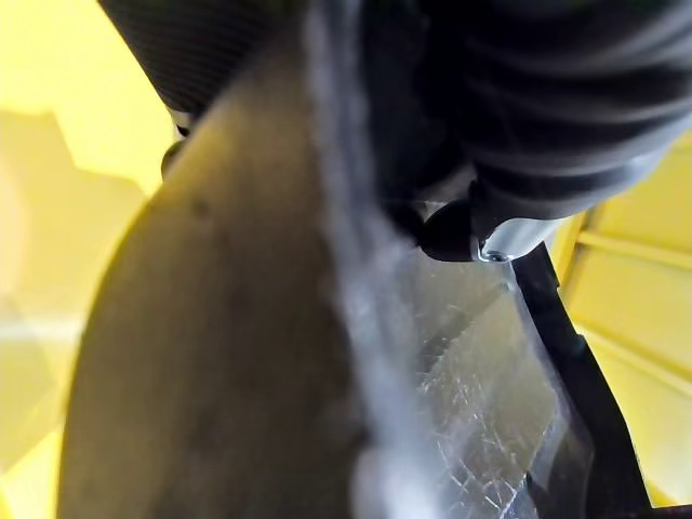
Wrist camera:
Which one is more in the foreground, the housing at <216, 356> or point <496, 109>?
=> point <496, 109>
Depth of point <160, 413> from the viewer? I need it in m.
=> 0.069
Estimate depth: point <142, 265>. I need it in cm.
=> 7.8
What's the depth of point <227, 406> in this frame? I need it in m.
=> 0.064
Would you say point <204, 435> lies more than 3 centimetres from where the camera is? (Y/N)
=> Y
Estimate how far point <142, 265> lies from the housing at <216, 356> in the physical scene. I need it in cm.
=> 3.2
